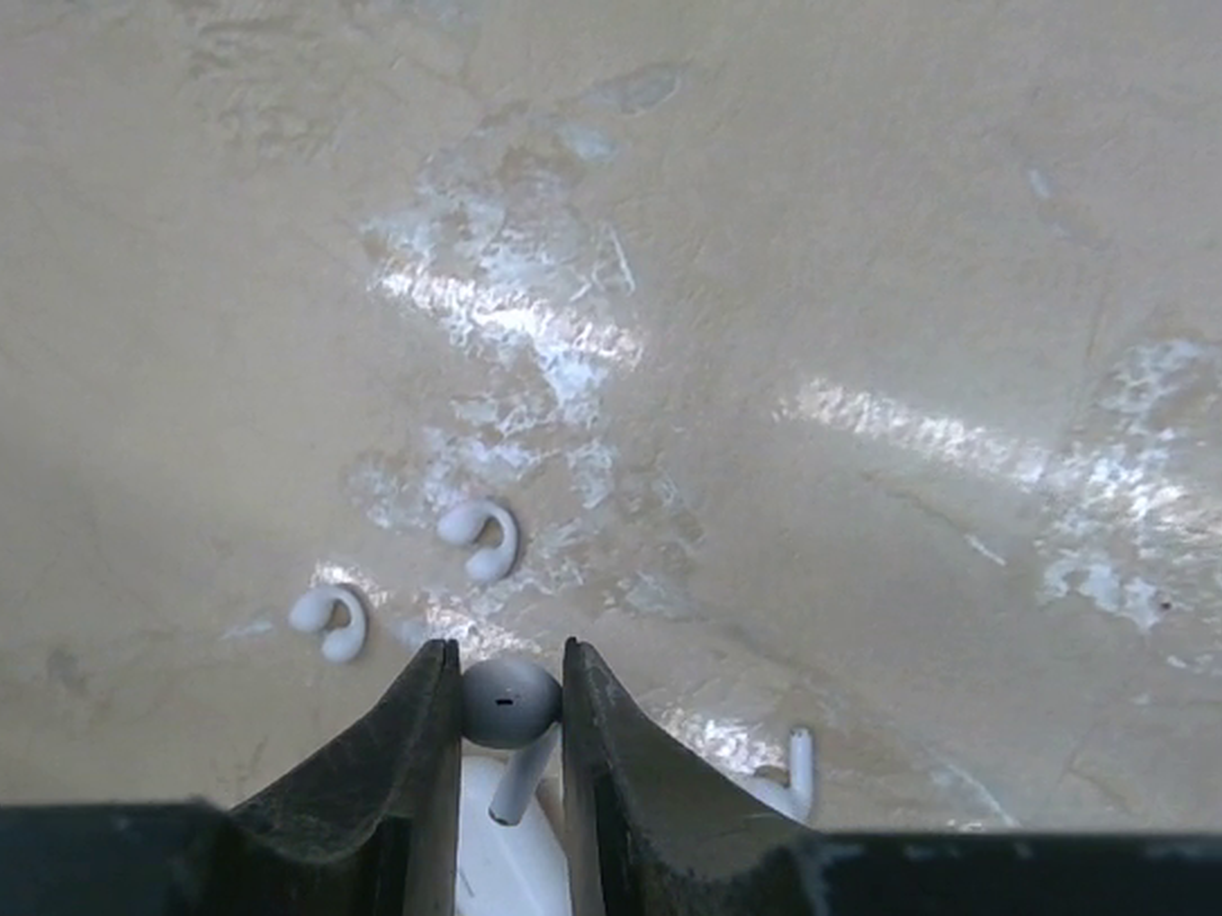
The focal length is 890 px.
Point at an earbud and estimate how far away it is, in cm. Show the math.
Location: (311, 613)
Edges: (307, 594), (361, 648)
Apparent size = √((361 − 307)² + (648 − 594)²) = 76 px
Real size ≈ 2.6 cm
Distance = focal length × real size / apparent size = 890 × 2.6 / 76 = 30.4 cm
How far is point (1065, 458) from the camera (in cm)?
23.4
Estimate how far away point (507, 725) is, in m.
0.140
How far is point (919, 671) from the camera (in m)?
0.249
